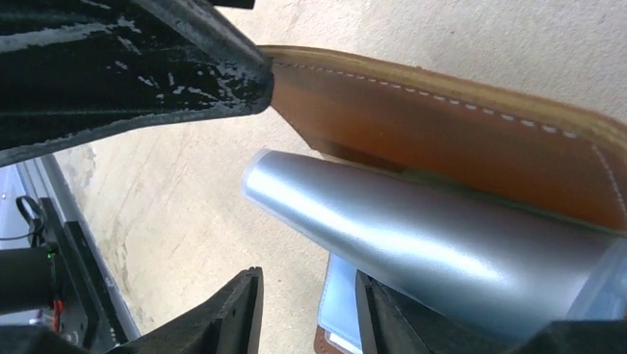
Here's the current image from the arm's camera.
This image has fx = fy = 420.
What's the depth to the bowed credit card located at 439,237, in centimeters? Roughly 9.7cm from the viewpoint.
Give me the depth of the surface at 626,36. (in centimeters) That's 11.1cm.
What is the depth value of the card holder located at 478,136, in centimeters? Around 7.8cm.
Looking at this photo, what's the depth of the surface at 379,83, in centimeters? 7.8cm from the camera.
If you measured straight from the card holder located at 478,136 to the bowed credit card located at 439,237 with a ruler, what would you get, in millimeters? About 29mm apart.
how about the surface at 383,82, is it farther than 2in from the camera Yes
